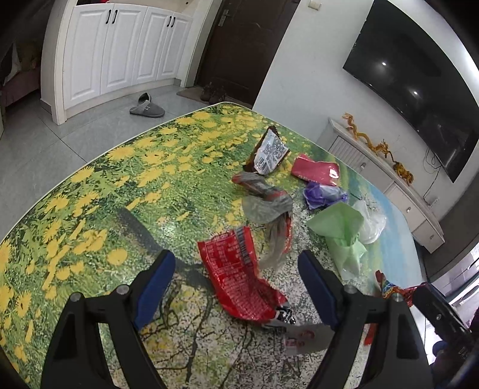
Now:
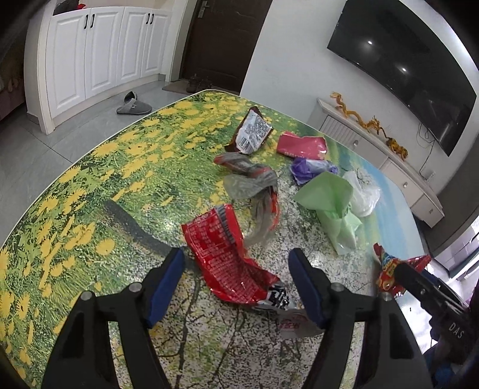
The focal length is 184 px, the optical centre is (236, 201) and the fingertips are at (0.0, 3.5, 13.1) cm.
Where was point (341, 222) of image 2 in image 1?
[348, 250]
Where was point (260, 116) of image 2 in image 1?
[278, 137]
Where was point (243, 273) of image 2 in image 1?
[253, 293]
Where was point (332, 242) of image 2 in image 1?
[337, 267]
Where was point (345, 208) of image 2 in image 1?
[353, 237]
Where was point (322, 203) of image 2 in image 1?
[333, 230]
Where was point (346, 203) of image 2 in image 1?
[355, 232]
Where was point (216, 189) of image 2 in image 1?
[232, 208]
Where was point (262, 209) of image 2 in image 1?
[276, 232]
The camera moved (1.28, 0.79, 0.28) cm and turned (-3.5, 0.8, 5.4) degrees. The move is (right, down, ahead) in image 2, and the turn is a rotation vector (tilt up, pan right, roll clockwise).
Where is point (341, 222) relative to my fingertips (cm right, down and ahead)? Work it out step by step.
In image 1: (348, 250)
Lens distortion: too large to triangulate
Depth by eye ≈ 15.0 cm
Right of the camera ≈ 9.6 cm
Down from the camera ≈ 1.9 cm
From the fingertips = (right, down, depth) − fingertips = (9.6, 1.9, 15.0) − (0.0, 3.5, 13.1) = (9.6, -1.6, 1.9) cm
Between the fingers? no
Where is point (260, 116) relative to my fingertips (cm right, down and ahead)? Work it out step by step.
In image 1: (278, 137)
Lens distortion: small
Corrected for the turn = (278, 137) rotated by (3.5, -0.8, -5.4) degrees = (269, 121)
Disparity in x = 269 − 260 = 9 px, too small to triangulate
Depth by eye ≈ 24.6 cm
Right of the camera ≈ 3.5 cm
Down from the camera ≈ -12.4 cm
From the fingertips = (right, down, depth) − fingertips = (3.5, -12.4, 24.6) − (0.0, 3.5, 13.1) = (3.5, -15.9, 11.5) cm
Between the fingers? no
